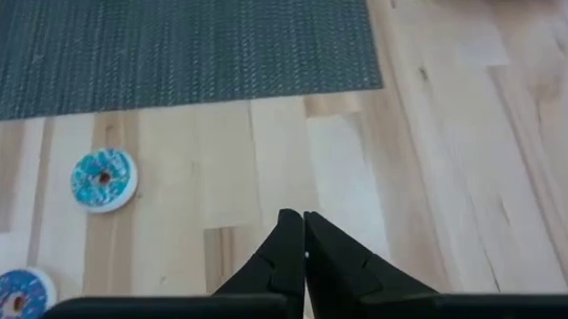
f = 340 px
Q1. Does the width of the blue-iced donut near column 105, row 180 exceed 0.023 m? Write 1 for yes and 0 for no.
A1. 1

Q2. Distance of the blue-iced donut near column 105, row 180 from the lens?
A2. 0.250 m or so.

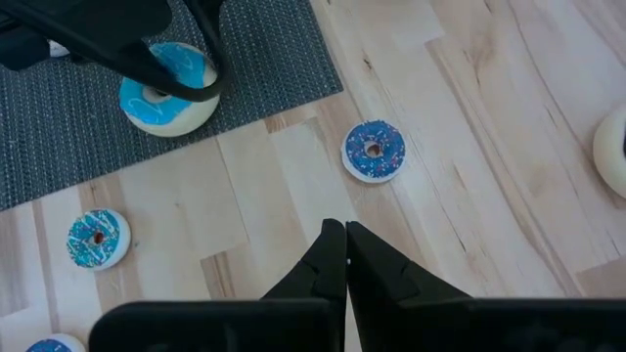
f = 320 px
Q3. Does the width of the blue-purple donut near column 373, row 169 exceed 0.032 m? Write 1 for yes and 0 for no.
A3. 1

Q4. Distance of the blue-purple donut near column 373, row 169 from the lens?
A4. 0.241 m or so.

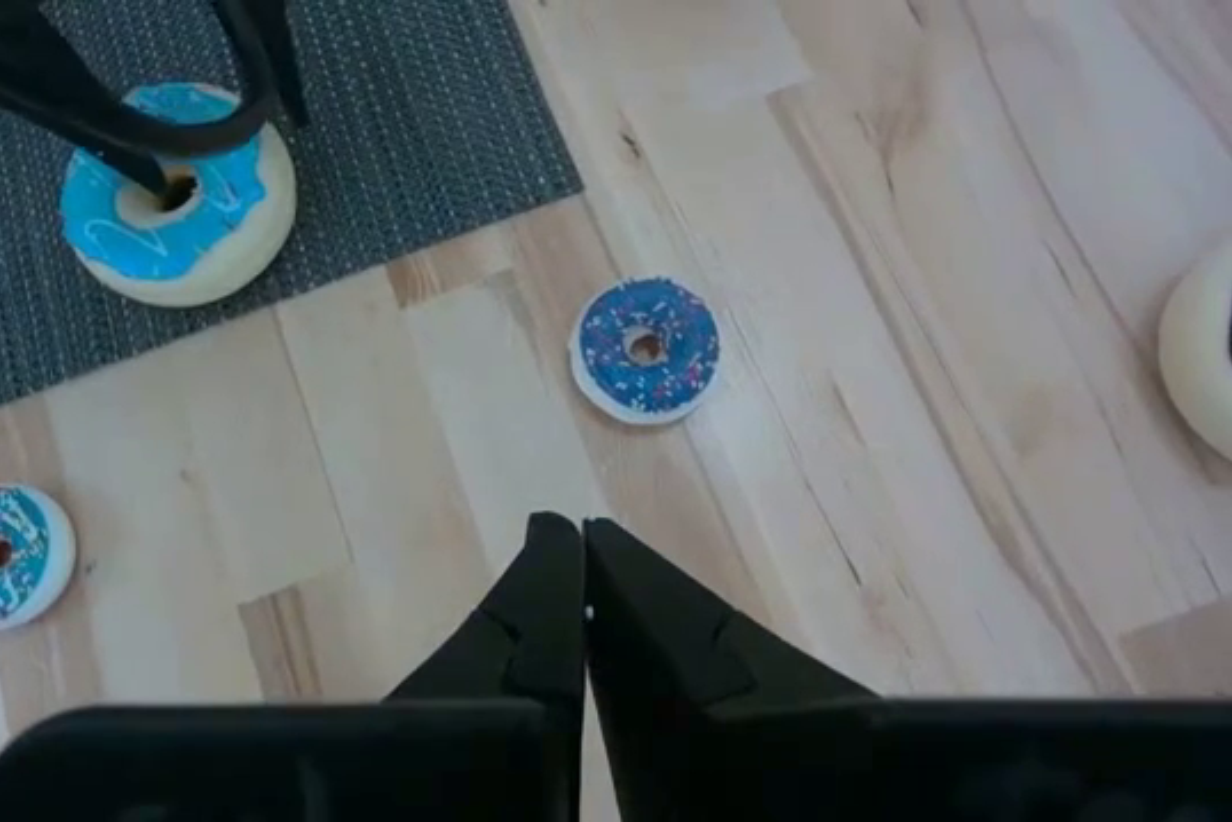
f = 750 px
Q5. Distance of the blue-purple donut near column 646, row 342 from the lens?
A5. 0.245 m or so.

